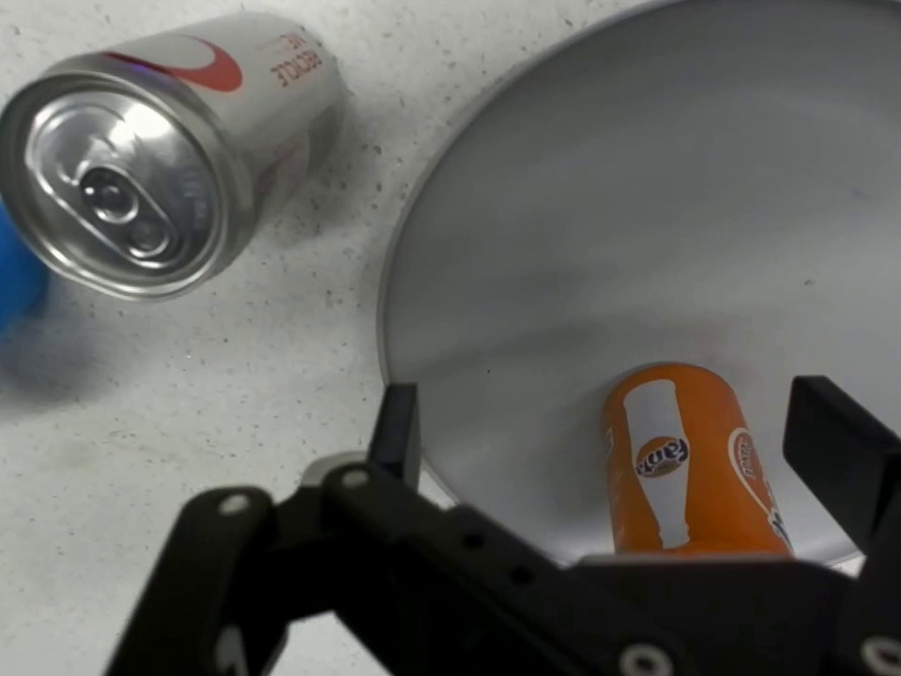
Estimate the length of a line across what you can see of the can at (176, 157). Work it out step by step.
Physical size ~ 5.7 cm
Edges: (144, 38), (209, 277)
Size in the image = sqrt((209 - 144)**2 + (277 - 38)**2) = 248 px
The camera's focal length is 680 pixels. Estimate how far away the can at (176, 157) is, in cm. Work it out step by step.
Depth = focal length * physical size / size in the image = 680 * 5.7 / 248 = 15.6 cm
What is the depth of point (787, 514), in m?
0.32
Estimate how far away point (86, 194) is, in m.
0.15
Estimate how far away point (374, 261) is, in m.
0.28
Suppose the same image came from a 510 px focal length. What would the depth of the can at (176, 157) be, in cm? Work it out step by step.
Depth = focal length * physical size / size in the image = 510 * 5.7 / 248 = 11.7 cm
